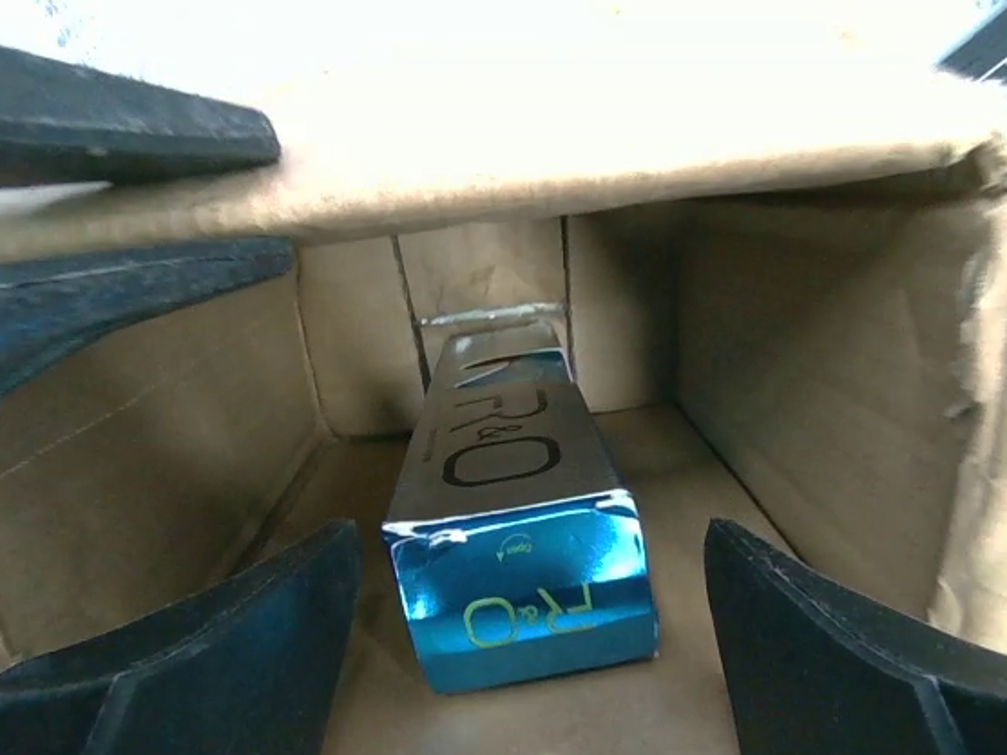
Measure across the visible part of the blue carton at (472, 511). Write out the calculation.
Physical span ≈ 4.6 cm
Edges: (383, 528), (622, 484)
Span in pixels = √((622 - 383)² + (528 - 484)²) = 243 px
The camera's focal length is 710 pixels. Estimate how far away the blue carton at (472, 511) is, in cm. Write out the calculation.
Distance from the camera = focal length × physical span / span in pixels = 710 × 4.6 / 243 = 13.4 cm
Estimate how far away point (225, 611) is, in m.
0.094
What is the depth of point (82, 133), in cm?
7.6
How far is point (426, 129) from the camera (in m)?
0.103
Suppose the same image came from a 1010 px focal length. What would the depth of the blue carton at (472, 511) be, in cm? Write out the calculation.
Distance from the camera = focal length × physical span / span in pixels = 1010 × 4.6 / 243 = 19.1 cm
